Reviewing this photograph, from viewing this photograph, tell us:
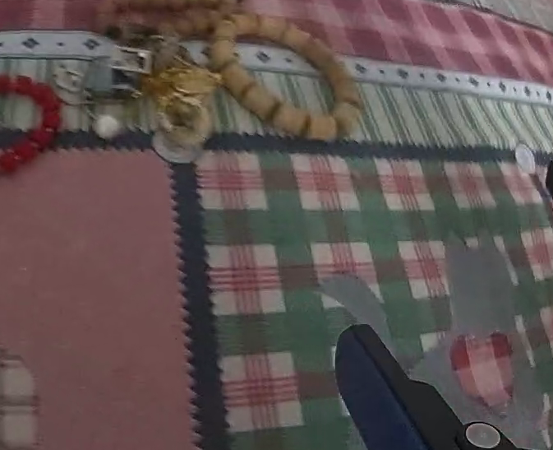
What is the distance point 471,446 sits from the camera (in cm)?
7.7

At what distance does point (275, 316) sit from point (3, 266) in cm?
11.4

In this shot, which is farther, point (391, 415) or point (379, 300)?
point (379, 300)

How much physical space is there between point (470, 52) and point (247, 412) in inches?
12.72

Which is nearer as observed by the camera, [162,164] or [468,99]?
[162,164]

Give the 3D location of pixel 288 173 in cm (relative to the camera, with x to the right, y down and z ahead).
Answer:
(0.6, -2.5, 25.0)

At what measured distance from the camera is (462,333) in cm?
24.6

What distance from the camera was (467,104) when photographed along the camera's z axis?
0.333m

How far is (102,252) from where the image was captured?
0.651 feet

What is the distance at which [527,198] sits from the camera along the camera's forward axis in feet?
1.022

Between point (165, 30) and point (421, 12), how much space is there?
8.83 inches

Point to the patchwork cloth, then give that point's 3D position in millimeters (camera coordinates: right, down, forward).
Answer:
(76, 390), at (-71, 63, 170)

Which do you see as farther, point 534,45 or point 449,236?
point 534,45

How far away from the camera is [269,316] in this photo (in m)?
0.213

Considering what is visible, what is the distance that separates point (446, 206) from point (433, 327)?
0.244 feet

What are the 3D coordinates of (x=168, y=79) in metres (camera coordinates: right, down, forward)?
(-0.052, -0.072, 0.238)

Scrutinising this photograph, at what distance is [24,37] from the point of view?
0.232m

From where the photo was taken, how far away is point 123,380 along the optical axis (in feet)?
0.586
